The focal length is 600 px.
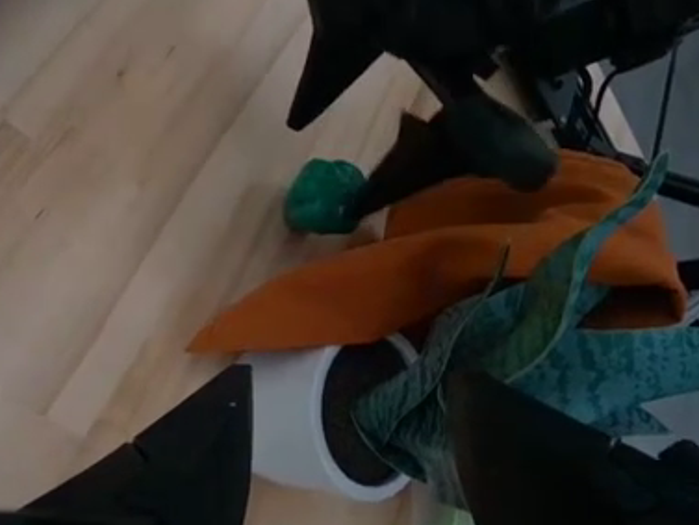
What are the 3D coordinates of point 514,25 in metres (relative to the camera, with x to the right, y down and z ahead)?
(0.073, -0.106, 0.282)

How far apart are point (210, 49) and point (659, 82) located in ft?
12.12

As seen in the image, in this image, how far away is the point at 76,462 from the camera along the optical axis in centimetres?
26.5

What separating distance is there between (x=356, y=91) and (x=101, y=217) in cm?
22.4

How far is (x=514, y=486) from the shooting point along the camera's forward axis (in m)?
0.08

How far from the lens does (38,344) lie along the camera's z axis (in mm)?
260

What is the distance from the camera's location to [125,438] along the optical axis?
0.28m

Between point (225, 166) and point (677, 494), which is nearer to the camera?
point (677, 494)

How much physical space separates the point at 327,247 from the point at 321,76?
11.2 cm

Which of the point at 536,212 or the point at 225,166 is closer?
the point at 536,212

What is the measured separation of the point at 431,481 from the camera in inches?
10.17

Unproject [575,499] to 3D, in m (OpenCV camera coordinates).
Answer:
(0.025, 0.026, 0.067)

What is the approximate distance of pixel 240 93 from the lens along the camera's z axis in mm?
365

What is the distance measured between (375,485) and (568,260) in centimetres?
16.2

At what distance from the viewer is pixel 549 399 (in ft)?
0.88

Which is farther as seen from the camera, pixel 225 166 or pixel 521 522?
pixel 225 166

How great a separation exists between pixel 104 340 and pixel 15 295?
1.82 inches

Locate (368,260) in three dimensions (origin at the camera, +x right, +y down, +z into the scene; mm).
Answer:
(8, -1, 291)

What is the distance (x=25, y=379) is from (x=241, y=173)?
0.17m

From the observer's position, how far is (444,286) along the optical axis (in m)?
0.28

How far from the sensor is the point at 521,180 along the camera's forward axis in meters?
0.27

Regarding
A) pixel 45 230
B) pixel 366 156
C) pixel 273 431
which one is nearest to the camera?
pixel 45 230

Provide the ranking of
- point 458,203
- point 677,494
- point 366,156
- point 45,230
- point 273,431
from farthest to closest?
point 366,156, point 458,203, point 273,431, point 45,230, point 677,494
